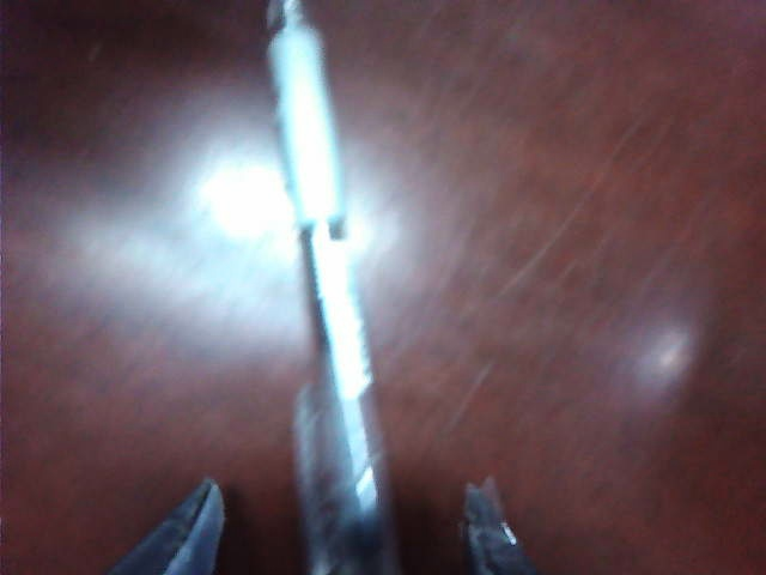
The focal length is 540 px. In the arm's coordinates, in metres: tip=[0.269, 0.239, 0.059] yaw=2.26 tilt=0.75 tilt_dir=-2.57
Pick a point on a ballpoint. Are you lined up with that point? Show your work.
Ballpoint: pixel (329, 361)
Where the gripper would land, going straight down: (338, 484)
Offset right in the image ≈ -0.003 m
Offset up in the image ≈ 0.025 m
Image right, in the arm's axes = (cos(yaw), sin(yaw)) = (cos(2.26), sin(2.26)) = (-0.636, 0.772)
Image up, in the arm's axes = (-sin(yaw), cos(yaw)) = (-0.772, -0.636)
Move = offset right × image right + offset up × image up = -0.003 × (-0.636, 0.772) + 0.025 × (-0.772, -0.636) = (-0.017, -0.018) m
Target = tip + move = (0.269, 0.239) + (-0.017, -0.018) = (0.252, 0.221) m
Distance to move = √((-0.017)² + (-0.018)²) = 0.025 m
Lined up (within 0.02 m)? 0.025 ≥ 0.02, so no
